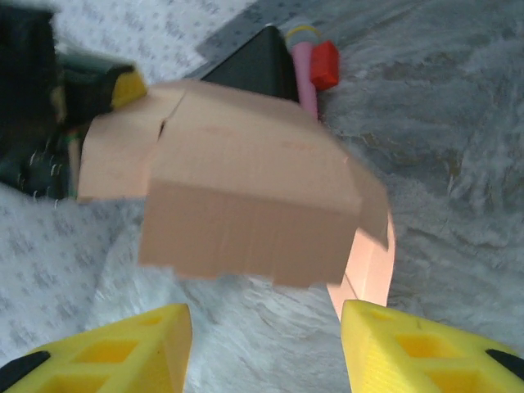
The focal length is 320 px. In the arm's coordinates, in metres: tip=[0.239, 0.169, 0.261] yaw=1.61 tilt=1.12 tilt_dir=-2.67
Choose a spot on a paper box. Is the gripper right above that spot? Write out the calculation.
Paper box: at (241, 219)
Where the gripper would land: (469, 352)
Gap right in the picture ≈ -0.022 m
Gap up in the picture ≈ 0.043 m
Picture right, in the arm's axes = (cos(yaw), sin(yaw)) = (cos(1.61), sin(1.61)) = (-0.039, 0.999)
Picture up, in the arm's axes = (-sin(yaw), cos(yaw)) = (-0.999, -0.039)
Move = gap right × picture right + gap up × picture up = -0.022 × (-0.039, 0.999) + 0.043 × (-0.999, -0.039) = (-0.042, -0.024) m
New position = tip + move = (0.239, 0.169) + (-0.042, -0.024) = (0.197, 0.145) m
Distance to move = √((-0.042)² + (-0.024)²) = 0.048 m
Lined up (within 0.02 m)? 0.048 ≥ 0.02, so no
